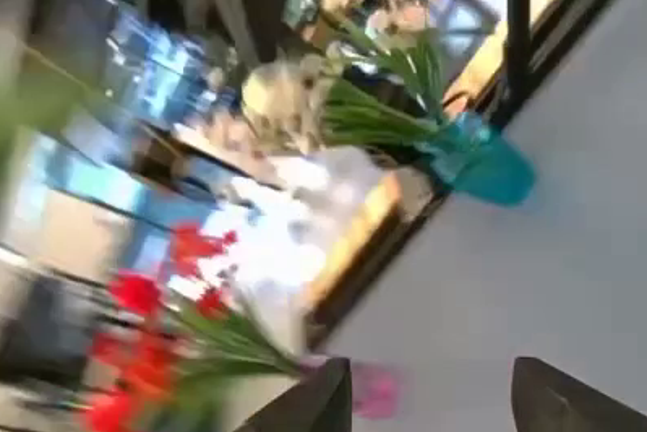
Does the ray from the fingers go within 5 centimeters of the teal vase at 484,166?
No.
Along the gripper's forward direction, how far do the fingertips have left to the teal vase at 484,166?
43.2 centimeters.
